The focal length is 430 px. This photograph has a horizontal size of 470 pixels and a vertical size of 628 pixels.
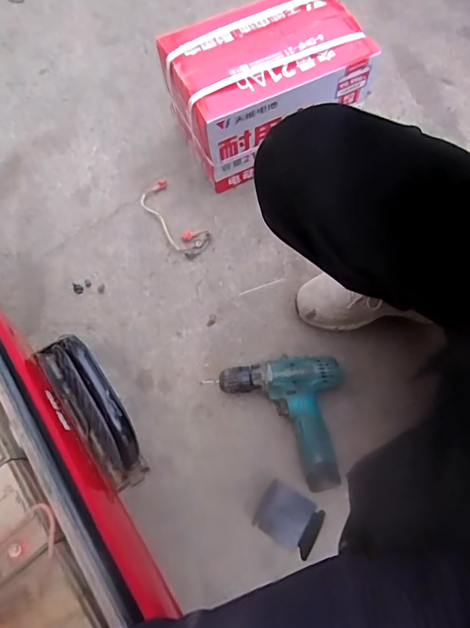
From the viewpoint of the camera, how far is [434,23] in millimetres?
927

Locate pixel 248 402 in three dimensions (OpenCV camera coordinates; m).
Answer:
(0.023, 0.135, 0.693)

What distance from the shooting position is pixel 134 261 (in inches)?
30.97

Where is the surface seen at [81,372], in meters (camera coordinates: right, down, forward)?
(-0.166, 0.061, 0.496)

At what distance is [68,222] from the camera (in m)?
0.830

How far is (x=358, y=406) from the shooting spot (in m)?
0.671

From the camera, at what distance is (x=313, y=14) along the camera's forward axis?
67.5 centimetres

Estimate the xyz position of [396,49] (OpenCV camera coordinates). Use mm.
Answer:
(362, -593, 900)

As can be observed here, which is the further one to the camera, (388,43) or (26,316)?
(388,43)

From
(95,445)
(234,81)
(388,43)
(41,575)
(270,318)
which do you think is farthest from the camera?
(388,43)

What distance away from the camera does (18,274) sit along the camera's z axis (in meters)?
0.803

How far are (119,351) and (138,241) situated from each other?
7.81 inches

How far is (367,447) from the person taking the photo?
640 millimetres

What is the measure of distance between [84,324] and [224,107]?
0.414 metres

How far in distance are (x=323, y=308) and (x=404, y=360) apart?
0.148 metres

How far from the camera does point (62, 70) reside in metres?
0.943

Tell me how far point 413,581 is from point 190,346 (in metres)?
0.529

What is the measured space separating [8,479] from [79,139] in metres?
0.650

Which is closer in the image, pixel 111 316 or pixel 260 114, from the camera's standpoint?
pixel 260 114

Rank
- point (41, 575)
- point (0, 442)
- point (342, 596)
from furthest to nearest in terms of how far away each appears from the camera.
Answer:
1. point (0, 442)
2. point (41, 575)
3. point (342, 596)

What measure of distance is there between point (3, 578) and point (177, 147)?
28.18 inches

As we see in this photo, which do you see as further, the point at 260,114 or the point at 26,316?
the point at 26,316

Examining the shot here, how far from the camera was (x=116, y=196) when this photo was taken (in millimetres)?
798
